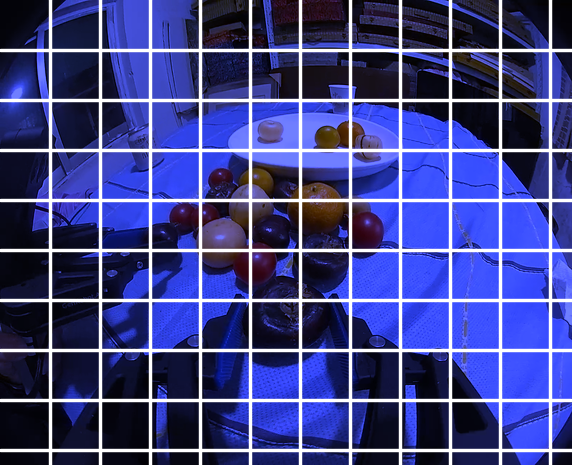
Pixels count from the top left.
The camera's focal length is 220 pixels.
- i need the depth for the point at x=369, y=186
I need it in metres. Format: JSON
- {"estimate_m": 0.241}
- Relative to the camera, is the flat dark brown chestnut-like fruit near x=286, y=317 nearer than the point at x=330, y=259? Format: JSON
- {"estimate": true}
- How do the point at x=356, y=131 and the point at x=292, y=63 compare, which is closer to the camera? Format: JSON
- {"estimate": "point at x=356, y=131"}
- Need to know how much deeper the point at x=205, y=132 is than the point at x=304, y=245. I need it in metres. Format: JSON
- {"estimate_m": 0.334}
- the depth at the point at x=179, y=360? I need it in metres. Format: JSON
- {"estimate_m": 0.062}
